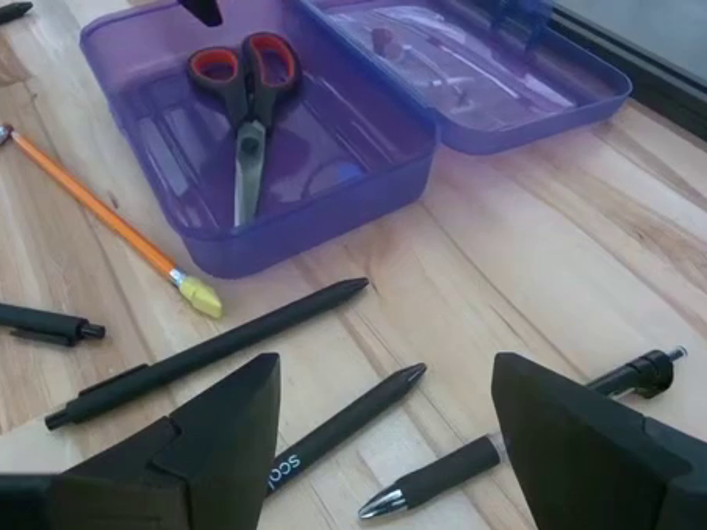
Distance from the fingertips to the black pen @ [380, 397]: 96 millimetres.
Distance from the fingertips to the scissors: 283 millimetres.
